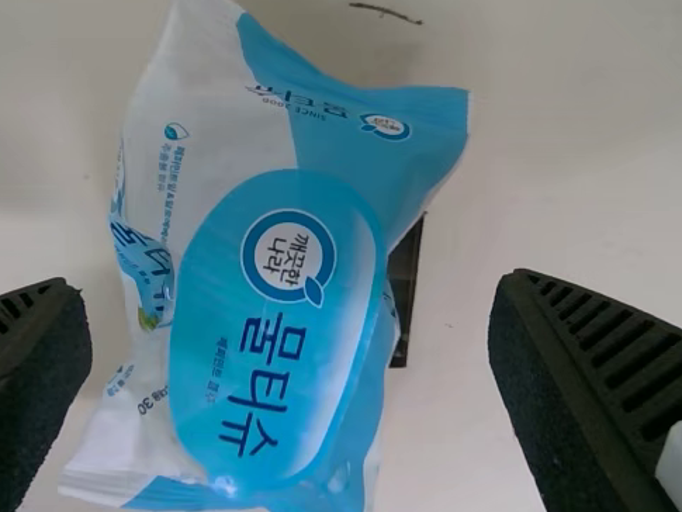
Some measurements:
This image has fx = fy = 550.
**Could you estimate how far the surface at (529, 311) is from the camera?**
0.103 metres

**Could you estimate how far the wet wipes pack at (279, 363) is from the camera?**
0.115 metres

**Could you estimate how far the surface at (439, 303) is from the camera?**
0.187 metres

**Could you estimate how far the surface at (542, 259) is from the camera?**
0.189 metres

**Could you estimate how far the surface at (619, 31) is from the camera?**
0.173 metres

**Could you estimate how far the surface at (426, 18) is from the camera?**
0.163 metres

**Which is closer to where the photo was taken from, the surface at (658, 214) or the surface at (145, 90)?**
the surface at (145, 90)

